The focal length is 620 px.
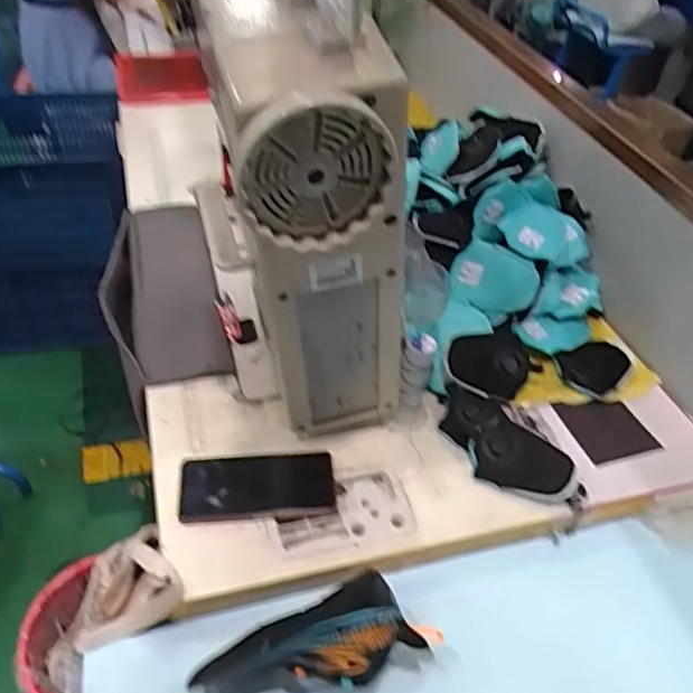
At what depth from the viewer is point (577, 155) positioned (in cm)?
108.3

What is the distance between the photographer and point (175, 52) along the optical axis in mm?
1360

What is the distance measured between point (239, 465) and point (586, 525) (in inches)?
15.61

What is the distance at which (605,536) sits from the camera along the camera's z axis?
703mm

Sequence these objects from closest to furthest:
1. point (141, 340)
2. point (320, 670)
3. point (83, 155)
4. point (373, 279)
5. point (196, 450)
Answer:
point (320, 670) → point (373, 279) → point (196, 450) → point (141, 340) → point (83, 155)

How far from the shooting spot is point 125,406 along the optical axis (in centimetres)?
154.5

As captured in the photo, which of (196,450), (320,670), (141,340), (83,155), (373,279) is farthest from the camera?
(83,155)

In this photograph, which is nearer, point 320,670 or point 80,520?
point 320,670

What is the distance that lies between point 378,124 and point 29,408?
1430mm

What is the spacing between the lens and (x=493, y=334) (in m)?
0.807

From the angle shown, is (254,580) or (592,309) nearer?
(254,580)

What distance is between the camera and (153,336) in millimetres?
963

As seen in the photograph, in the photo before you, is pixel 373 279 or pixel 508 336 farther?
pixel 508 336

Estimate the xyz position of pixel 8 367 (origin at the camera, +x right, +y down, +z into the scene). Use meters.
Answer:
(-0.876, 0.055, 1.588)

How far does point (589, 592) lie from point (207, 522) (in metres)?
0.411

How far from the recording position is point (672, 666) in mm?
626

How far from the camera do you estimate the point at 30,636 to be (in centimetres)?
99.9

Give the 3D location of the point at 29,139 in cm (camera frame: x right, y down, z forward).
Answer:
(-80.4, -52.5, 157.2)

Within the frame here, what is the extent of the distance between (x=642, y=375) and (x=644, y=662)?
0.359m

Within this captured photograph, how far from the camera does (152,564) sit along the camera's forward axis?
0.588 metres

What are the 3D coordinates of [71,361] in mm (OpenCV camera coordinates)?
(-699, 37, 1561)

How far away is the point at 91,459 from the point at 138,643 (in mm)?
1038

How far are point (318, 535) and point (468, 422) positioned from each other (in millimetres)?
225
